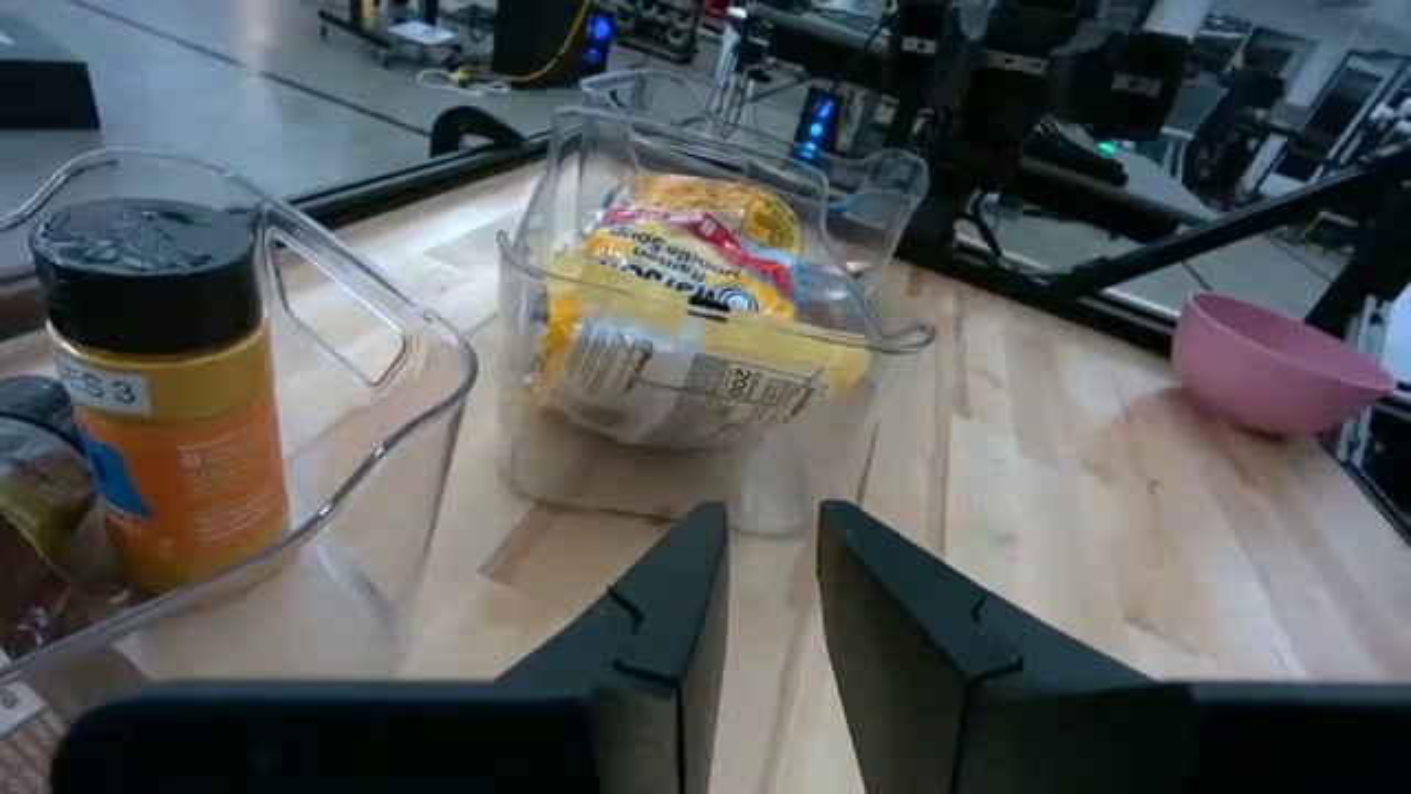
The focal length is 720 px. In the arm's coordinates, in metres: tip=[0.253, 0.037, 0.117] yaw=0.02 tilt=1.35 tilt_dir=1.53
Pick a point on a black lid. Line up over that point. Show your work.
Black lid: pixel (146, 276)
Going straight down, the gripper lands: below the image
Error right in the image ≈ -0.138 m
Error up in the image ≈ 0.070 m
Image right, in the arm's axes = (cos(yaw), sin(yaw)) = (cos(0.02), sin(0.02)) = (1.000, 0.020)
Image up, in the arm's axes = (-sin(yaw), cos(yaw)) = (-0.020, 1.000)
Move = error right × image right + error up × image up = -0.138 × (1.000, 0.020) + 0.070 × (-0.020, 1.000) = (-0.139, 0.067) m
New position = tip + move = (0.253, 0.037) + (-0.139, 0.067) = (0.114, 0.104) m
Distance to move = √((-0.139)² + 0.067²) = 0.154 m
Lined up before the move (within 0.02 m)? 0.154 ≥ 0.02, so no
